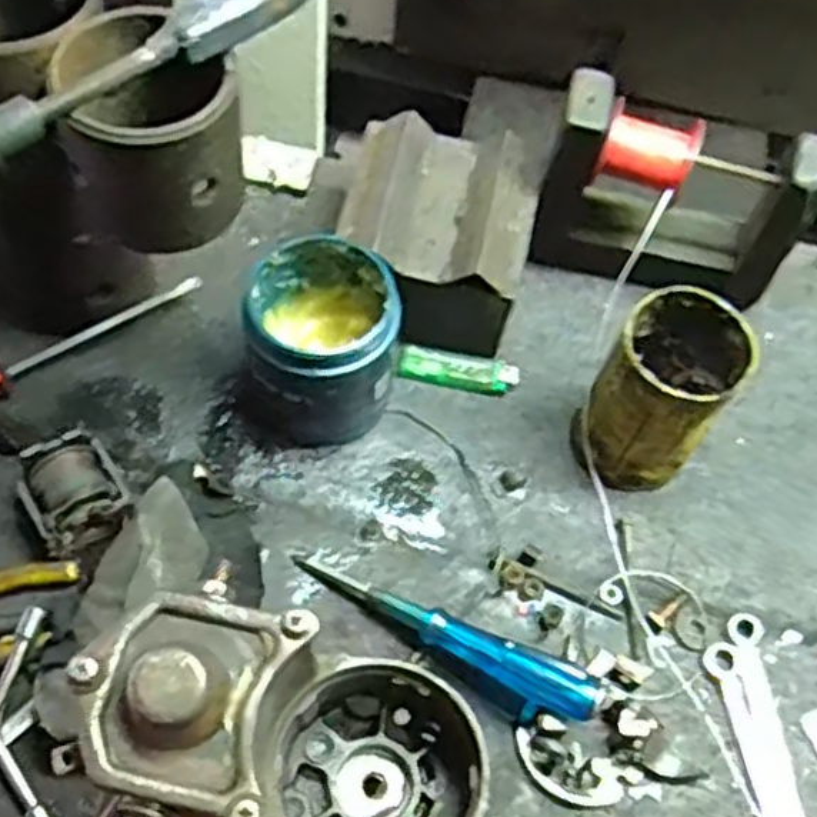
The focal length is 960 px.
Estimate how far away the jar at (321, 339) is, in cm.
60.0
